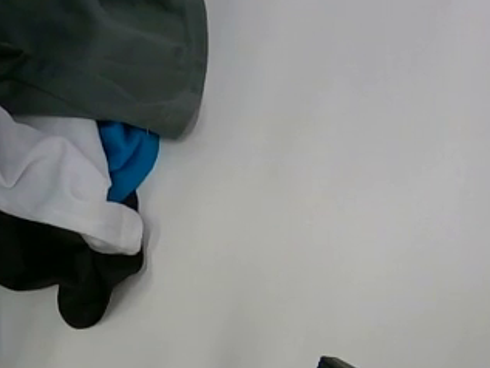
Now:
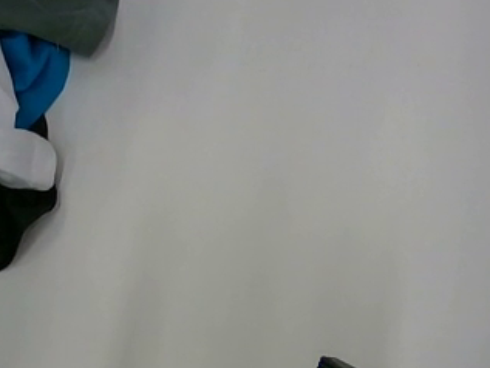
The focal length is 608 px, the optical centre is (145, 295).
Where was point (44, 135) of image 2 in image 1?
[133, 207]
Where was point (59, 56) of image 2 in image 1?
[149, 140]
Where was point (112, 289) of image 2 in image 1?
[189, 343]
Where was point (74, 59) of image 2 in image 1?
[163, 142]
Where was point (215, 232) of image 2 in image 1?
[286, 290]
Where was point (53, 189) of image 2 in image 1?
[140, 253]
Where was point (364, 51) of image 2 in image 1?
[429, 122]
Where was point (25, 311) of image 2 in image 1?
[111, 363]
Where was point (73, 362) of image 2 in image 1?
out of view
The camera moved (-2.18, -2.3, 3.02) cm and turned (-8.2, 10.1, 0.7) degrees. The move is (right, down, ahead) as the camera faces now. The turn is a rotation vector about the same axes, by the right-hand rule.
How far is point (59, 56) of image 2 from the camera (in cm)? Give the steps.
Same point in image 1: (149, 140)
Lens distortion: small
Without the rotation = (149, 140) rotated by (8.2, -10.1, -0.7) degrees = (36, 40)
Disparity in x = 36 - 59 = -23 px
Pixels from centre = 36 - 145 = -109 px
Depth = (focal length * move right - pixels from centre * move ahead) / disparity = (608 * (-2.18) - (-109) * 3.02) / (-23) = (-1325.44 - (-329.18)) / (-23) = -996.26 / (-23) = 43.3 cm
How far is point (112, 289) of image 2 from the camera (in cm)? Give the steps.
Same point in image 1: (189, 343)
Lens distortion: small
Without the rotation = (189, 343) rotated by (8.2, -10.1, -0.7) degrees = (81, 256)
Disparity in y = 256 - 289 = -33 px
Pixels from centre = 256 - 295 = -39 px
Depth = (focal length * move down - pixels from centre * move ahead) / disparity = (608 * (-2.3) - (-39) * 3.02) / (-33) = (-1398.4 - (-117.78)) / (-33) = -1280.62 / (-33) = 38.8 cm
